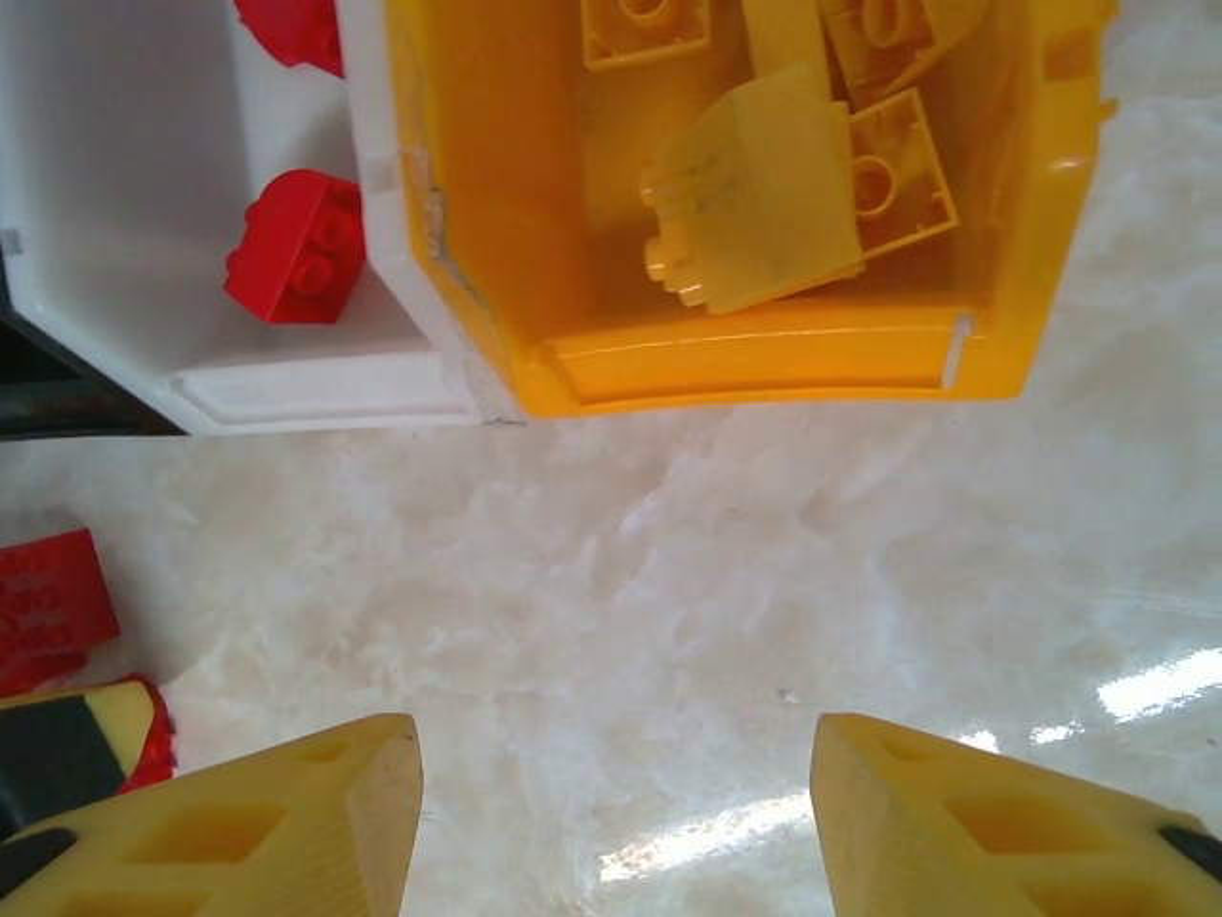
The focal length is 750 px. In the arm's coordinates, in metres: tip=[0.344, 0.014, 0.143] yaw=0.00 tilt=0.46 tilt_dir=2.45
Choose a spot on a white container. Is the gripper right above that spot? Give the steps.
White container: pixel (149, 119)
Spot straight below the gripper: (777, 519)
Offset right in the picture: about -0.181 m
Offset up in the picture: about 0.116 m
Picture right, in the arm's axes = (cos(yaw), sin(yaw)) = (cos(0.00), sin(0.00)) = (1.000, 0.000)
Picture up, in the arm's axes = (-sin(yaw), cos(yaw)) = (0.000, 1.000)
Move = offset right * picture right + offset up * picture up = -0.181 * (1.000, 0.000) + 0.116 * (0.000, 1.000) = (-0.181, 0.116) m
New position = tip + move = (0.344, 0.014) + (-0.181, 0.116) = (0.163, 0.130) m
Distance to move = sqrt((-0.181)^2 + 0.116^2) = 0.215 m
Lined up (within 0.02 m)? 0.215 >= 0.02, so no
